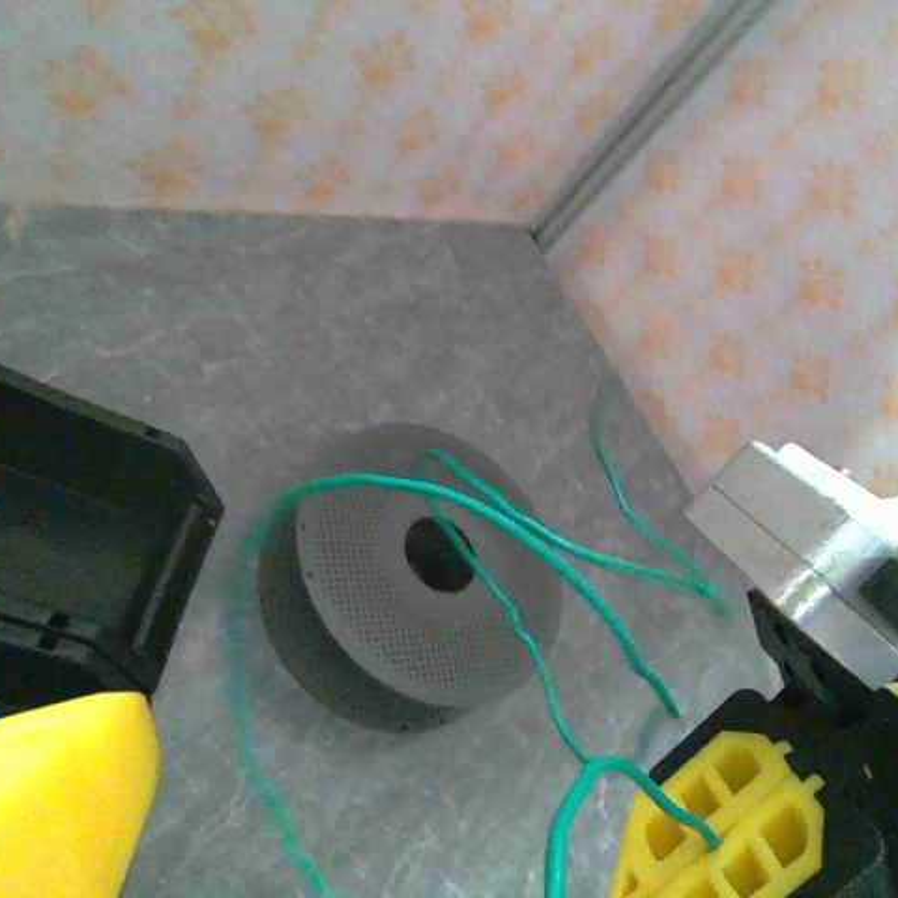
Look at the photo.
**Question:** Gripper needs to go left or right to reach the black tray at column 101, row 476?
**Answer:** Looks like left.

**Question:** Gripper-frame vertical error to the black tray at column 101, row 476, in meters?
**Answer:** You'd move 0.123 m down.

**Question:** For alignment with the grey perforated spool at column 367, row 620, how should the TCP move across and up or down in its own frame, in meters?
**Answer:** Move 0.086 m left and 0.204 m down.

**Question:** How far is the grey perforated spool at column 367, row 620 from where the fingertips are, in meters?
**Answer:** It measures 0.351 m.

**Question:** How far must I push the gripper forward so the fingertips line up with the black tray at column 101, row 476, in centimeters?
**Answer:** 29.7 cm or so.

